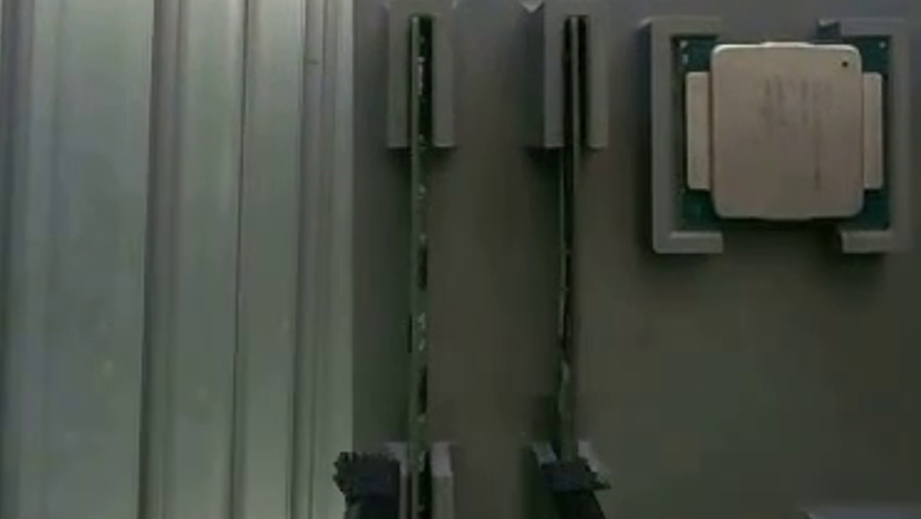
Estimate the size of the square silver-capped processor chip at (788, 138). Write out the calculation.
Physical size ≈ 4.3 cm
Opposite edges: (788, 43), (788, 219)
Apparent size = 219 − 43 = 176 px
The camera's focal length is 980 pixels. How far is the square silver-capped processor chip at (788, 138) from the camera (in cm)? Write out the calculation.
Depth = focal length × physical size ÷ apparent size = 980 × 4.3 ÷ 176 = 23.9 cm
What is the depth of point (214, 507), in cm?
25.2
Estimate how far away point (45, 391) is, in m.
0.252
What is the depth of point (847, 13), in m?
0.253
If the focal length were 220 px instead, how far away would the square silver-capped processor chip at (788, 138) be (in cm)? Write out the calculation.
Depth = focal length × physical size ÷ apparent size = 220 × 4.3 ÷ 176 = 5.4 cm
